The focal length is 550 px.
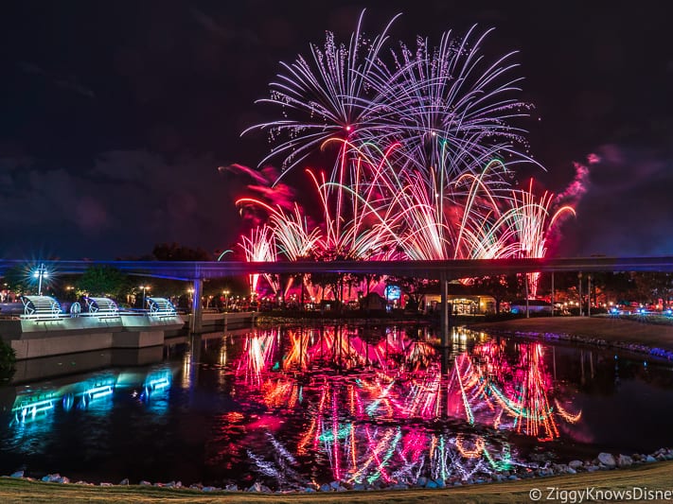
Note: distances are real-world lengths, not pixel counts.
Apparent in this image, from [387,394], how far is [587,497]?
1965cm

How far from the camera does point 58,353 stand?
42.2 metres

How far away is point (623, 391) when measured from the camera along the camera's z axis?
3164 centimetres

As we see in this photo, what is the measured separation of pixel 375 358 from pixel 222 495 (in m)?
34.9

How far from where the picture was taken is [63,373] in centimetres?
3490

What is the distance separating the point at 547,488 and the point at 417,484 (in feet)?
13.0

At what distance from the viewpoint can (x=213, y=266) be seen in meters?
79.4

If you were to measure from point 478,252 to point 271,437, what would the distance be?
51696 millimetres

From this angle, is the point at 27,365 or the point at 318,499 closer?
the point at 318,499

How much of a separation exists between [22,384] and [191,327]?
4521 cm

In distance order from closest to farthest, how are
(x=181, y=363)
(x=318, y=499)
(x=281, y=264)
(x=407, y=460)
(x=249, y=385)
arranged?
(x=318, y=499), (x=407, y=460), (x=249, y=385), (x=181, y=363), (x=281, y=264)

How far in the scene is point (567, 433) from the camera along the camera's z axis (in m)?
21.3

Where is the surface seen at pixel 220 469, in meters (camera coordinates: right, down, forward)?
(-3.33, 6.23, 15.85)

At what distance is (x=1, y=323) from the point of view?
3777cm

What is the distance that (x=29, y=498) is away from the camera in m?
10.1

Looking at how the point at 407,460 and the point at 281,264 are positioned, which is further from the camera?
the point at 281,264

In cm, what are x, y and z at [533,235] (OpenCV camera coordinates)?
(2275, -185, 6420)

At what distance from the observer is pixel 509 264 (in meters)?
62.9

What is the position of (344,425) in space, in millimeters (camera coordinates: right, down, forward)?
(293, 6783, 21579)

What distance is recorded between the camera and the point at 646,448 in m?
19.1

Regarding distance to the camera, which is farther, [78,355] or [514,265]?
[514,265]

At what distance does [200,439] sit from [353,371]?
19735 mm

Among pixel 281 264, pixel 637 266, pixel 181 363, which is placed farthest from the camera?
pixel 281 264
